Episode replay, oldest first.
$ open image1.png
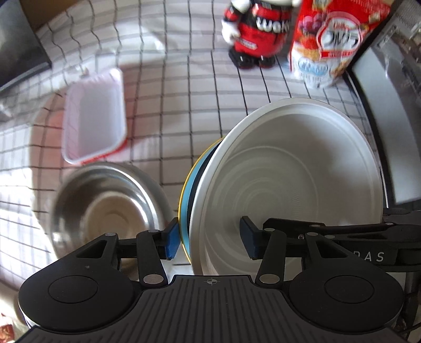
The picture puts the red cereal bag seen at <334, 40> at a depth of 9 inches.
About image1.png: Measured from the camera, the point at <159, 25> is 11 inches away.
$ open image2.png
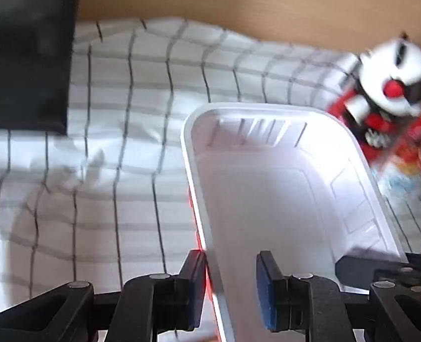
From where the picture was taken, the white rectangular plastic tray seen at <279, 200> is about 8 inches away.
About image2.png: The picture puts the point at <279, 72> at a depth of 20 inches.
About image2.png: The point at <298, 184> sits 9 inches from the camera.
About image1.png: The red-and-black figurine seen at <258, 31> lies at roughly 10 inches from the camera.
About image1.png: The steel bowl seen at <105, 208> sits 10 inches from the camera.
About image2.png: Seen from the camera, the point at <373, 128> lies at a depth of 17 inches.
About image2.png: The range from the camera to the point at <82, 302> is 3 inches.
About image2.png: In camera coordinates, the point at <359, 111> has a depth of 17 inches.
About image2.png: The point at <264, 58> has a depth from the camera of 19 inches.
